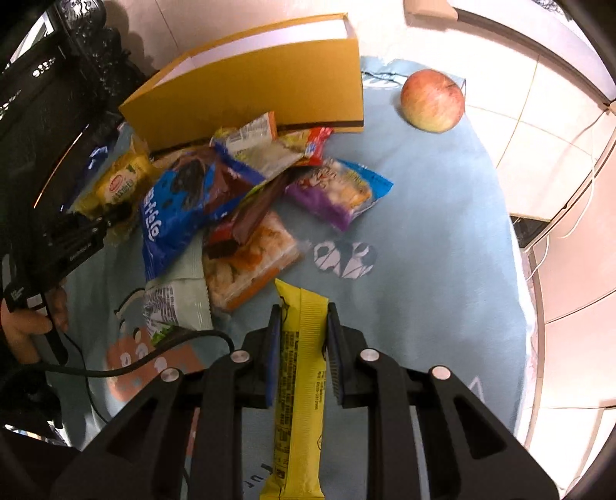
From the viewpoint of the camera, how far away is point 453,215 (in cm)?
17.9

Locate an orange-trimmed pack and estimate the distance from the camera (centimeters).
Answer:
(250, 262), 16.1 centimeters

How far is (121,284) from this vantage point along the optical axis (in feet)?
0.708

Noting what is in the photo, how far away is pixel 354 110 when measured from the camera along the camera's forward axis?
22.0 centimetres

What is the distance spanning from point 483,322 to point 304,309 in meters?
0.139

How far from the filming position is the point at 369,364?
0.070 meters

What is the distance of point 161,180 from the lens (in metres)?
0.169

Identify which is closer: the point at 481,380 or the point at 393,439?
the point at 393,439

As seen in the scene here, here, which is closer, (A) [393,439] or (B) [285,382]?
(A) [393,439]

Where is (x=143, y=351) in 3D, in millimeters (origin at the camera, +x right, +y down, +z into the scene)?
(-157, 97, 175)

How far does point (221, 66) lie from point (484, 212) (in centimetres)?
29.4

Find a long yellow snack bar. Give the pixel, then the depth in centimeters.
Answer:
(300, 385), 9.4 centimeters

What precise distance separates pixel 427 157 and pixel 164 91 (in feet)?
1.021

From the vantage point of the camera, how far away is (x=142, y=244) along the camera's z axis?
23.5 cm

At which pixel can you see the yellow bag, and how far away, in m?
(123, 185), 0.197 m

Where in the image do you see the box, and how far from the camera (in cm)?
[250, 89], 20.2 cm

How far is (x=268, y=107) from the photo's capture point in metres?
0.226

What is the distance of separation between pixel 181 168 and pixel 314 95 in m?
0.151

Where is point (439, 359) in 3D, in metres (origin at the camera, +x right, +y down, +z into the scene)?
(0.093, 0.074, 0.133)

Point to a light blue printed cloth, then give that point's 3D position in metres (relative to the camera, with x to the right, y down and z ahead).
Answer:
(424, 250), at (0.094, -0.001, 0.171)

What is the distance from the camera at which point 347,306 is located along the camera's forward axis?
0.543 feet

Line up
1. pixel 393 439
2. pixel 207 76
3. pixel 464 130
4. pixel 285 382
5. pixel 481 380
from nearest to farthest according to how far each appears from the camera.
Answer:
pixel 393 439 → pixel 285 382 → pixel 481 380 → pixel 207 76 → pixel 464 130

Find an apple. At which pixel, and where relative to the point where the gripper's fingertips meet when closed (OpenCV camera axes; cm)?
(433,100), offset (13.3, -19.5, 5.4)
